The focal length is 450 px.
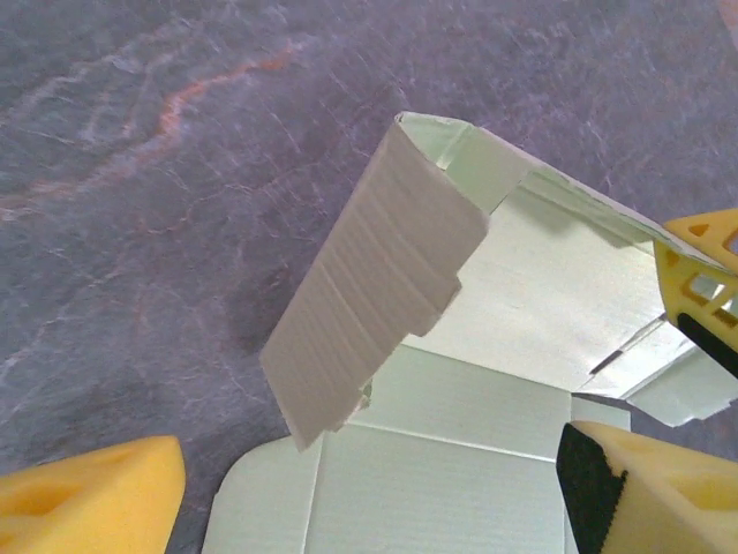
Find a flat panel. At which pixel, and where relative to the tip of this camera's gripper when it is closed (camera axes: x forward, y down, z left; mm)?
[462, 473], offset (117, 56, -45)

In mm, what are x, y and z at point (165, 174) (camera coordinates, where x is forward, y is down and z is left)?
(181, -41, 79)

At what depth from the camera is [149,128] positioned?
0.183m

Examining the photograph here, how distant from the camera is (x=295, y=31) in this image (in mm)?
231

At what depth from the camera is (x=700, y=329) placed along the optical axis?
152mm

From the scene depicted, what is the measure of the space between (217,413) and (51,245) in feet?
0.273

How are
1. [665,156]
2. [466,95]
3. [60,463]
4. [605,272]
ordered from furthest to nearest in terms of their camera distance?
[665,156]
[466,95]
[605,272]
[60,463]

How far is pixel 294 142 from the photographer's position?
0.213 metres

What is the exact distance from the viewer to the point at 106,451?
8.3cm

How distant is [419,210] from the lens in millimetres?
108

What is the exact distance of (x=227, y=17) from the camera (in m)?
0.214

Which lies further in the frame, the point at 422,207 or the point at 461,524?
the point at 461,524

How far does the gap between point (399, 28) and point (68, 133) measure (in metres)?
0.190

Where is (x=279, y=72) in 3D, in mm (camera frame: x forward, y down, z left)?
(220, -100, 41)

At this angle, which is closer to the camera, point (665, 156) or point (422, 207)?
point (422, 207)

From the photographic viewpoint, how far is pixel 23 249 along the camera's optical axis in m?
0.153

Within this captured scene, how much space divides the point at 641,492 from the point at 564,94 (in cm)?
33.3

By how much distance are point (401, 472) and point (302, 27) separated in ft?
0.731
